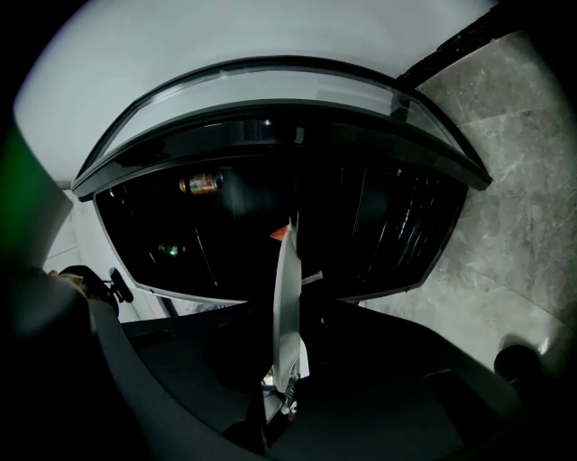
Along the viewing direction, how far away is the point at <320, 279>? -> ~343 millimetres
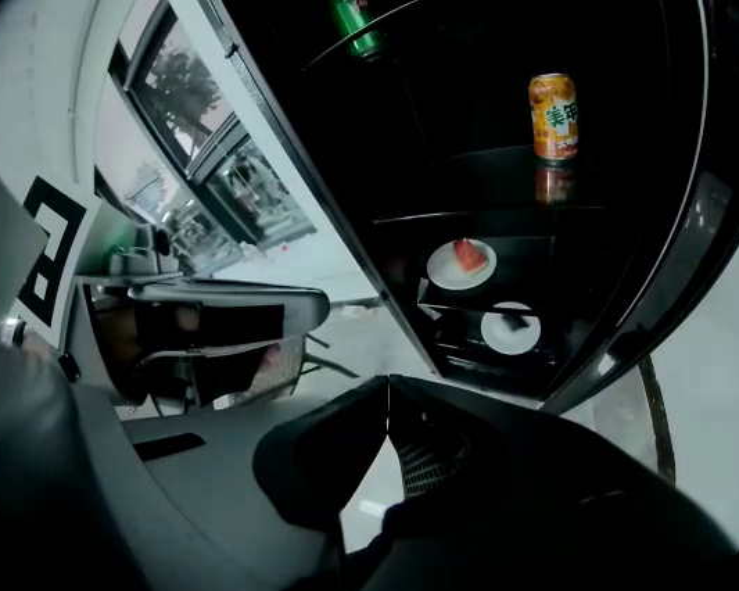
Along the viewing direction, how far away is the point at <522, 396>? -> ~525 millimetres
